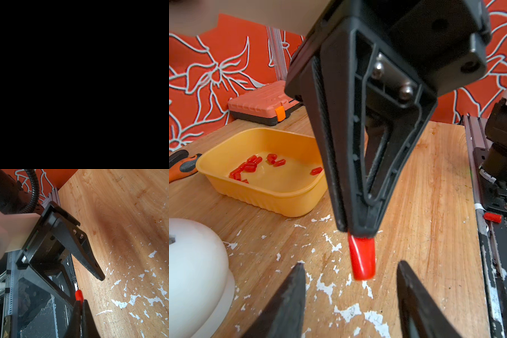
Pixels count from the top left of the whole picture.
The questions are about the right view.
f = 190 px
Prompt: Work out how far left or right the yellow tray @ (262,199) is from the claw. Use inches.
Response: 5.5 inches left.

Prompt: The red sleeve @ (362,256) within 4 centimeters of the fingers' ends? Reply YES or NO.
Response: YES.

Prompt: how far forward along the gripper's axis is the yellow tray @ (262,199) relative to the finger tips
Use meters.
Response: 0.190 meters.

